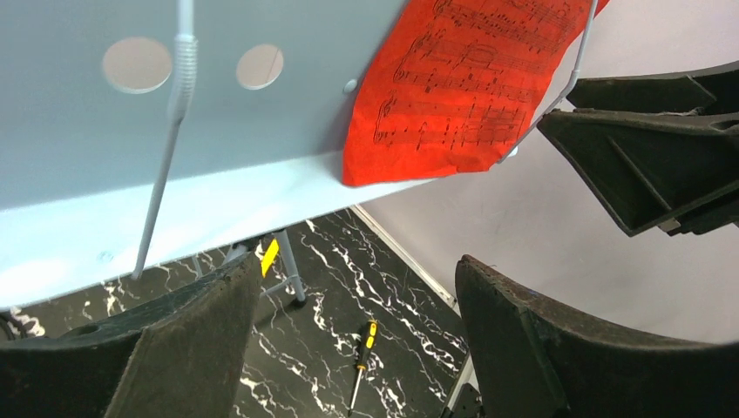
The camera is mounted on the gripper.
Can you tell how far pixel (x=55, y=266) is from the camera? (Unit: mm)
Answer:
The camera is separated from pixel (x=55, y=266) by 126 millimetres.
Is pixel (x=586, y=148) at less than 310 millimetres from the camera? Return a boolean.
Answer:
true
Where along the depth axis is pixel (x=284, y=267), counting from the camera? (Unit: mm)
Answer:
The distance from the camera to pixel (x=284, y=267) is 666 millimetres.
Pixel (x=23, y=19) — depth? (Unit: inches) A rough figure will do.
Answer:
The depth of pixel (x=23, y=19) is 4 inches.
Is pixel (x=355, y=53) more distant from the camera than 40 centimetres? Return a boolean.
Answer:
false
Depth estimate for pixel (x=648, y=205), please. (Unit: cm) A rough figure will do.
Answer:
Looking through the camera, pixel (x=648, y=205) is about 20 centimetres away.
